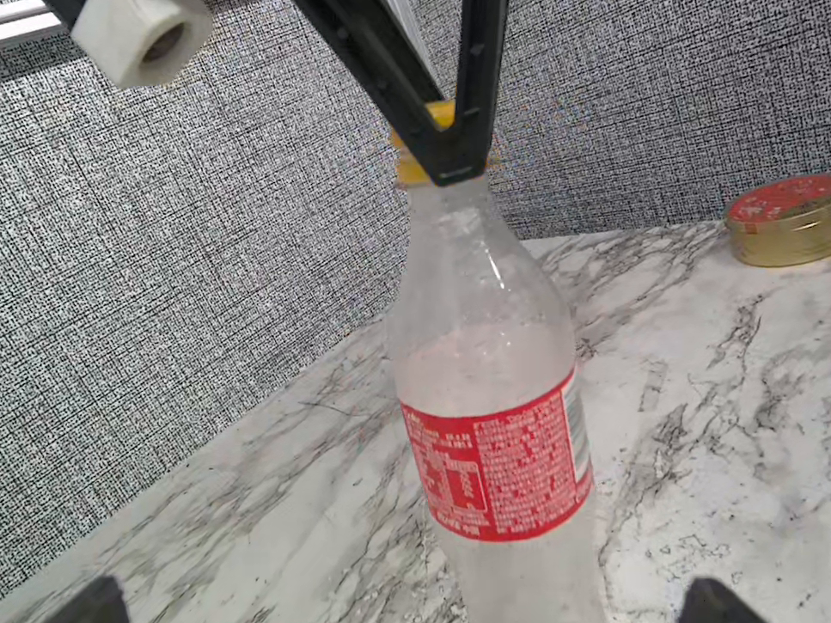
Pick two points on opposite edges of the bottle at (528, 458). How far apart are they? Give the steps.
Physical size ≈ 5.4 cm
Opposite edges: (420, 473), (588, 450)
Size in the image = √((588 - 420)² + (473 - 450)²) = 170 px
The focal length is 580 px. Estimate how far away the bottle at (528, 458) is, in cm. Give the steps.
Depth = focal length × physical size / size in the image = 580 × 5.4 / 170 = 18.4 cm
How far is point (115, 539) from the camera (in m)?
0.555
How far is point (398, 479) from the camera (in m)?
0.450
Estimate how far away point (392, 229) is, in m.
0.858
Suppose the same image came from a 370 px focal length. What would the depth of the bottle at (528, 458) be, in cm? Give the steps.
Depth = focal length × physical size / size in the image = 370 × 5.4 / 170 = 11.8 cm
